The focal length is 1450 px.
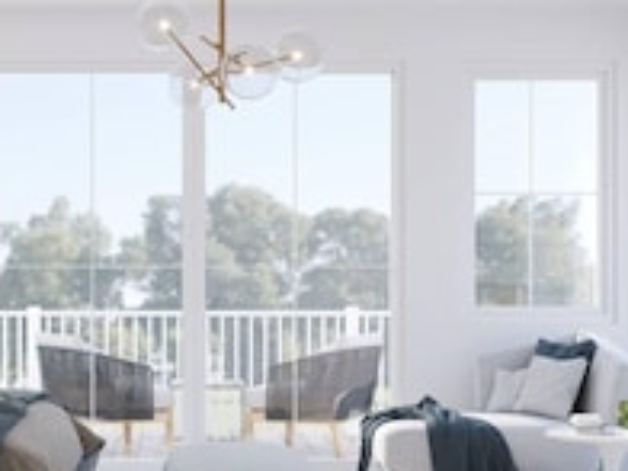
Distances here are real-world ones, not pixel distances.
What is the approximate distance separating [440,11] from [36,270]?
269 centimetres

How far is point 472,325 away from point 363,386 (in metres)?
0.73

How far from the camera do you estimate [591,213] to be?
8.41m

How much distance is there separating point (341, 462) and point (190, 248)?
4.80 feet

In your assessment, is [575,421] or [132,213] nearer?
[575,421]

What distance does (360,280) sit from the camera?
828 centimetres

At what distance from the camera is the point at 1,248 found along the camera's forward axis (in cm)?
804

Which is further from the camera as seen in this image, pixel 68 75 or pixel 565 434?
pixel 68 75

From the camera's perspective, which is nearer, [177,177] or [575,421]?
[575,421]

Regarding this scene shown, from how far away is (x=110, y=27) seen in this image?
8059 mm

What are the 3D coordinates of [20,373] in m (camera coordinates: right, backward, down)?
(-1.65, -8.06, 0.78)

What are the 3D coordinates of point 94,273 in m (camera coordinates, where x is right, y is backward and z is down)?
(-1.24, -8.14, 0.22)

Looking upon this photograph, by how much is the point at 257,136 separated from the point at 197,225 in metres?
0.62

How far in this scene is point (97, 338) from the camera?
8132mm

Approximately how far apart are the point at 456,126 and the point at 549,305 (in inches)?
44.7

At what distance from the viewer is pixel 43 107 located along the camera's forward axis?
812 centimetres

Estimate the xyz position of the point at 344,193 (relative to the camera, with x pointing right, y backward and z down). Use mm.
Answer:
(164, -8283, -235)

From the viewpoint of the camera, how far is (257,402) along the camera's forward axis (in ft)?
26.6

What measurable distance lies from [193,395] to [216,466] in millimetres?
3110

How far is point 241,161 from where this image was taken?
27.0 feet

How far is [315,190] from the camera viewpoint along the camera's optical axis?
8.26m
